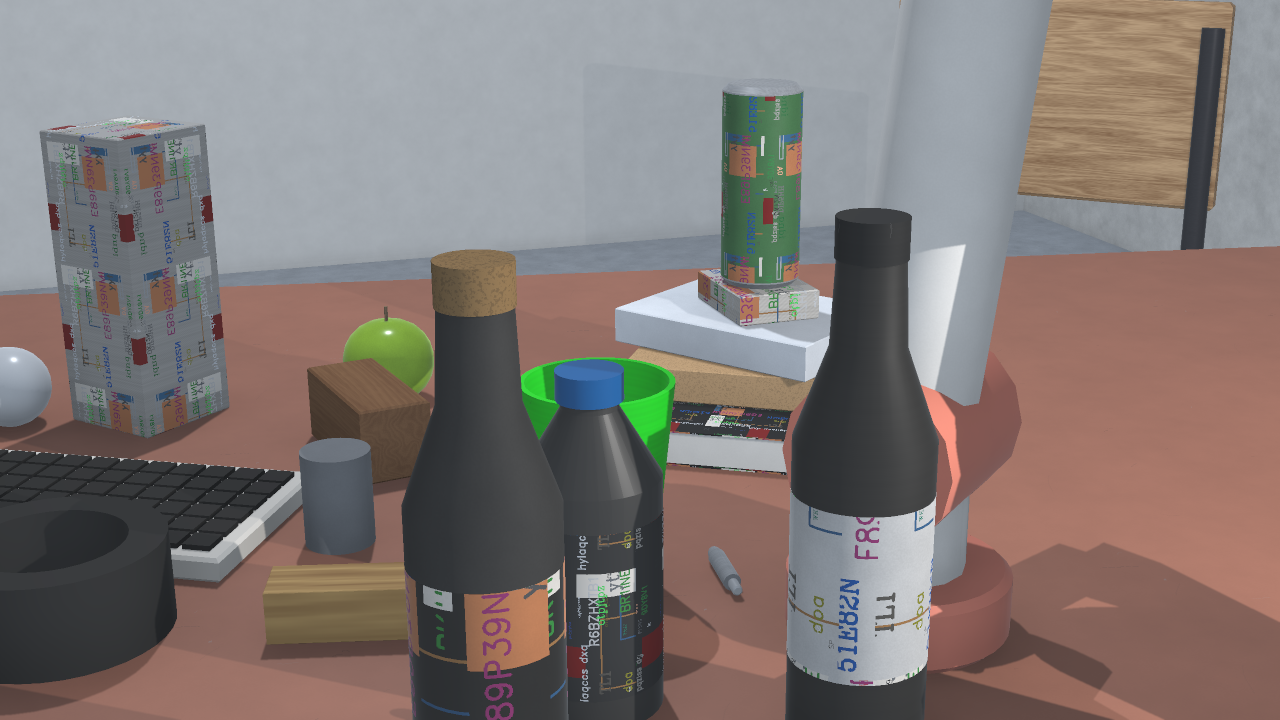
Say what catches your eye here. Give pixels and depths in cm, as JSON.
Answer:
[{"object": "block", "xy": [335, 603], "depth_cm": 78.1}]

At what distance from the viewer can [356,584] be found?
2.580 ft

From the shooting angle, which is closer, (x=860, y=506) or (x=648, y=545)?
(x=860, y=506)

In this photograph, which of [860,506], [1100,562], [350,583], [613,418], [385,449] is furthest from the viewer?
[385,449]

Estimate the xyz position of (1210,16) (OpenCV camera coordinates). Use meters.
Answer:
(0.696, -0.419, 1.959)

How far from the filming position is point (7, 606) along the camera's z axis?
2.419 ft

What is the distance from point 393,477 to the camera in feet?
3.248

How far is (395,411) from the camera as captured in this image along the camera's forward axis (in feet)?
3.212

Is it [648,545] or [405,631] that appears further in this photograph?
[405,631]

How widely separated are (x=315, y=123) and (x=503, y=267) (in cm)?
368.6

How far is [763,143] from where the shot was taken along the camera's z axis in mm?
1040

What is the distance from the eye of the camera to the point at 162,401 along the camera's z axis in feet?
3.513

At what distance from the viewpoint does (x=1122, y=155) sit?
2052 millimetres

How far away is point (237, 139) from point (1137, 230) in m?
2.367

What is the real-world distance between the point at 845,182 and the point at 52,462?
3.810 meters

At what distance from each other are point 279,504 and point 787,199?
0.382 metres

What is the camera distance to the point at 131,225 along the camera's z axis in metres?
1.026

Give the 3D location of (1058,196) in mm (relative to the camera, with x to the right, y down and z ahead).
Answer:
(548, -214, 2106)
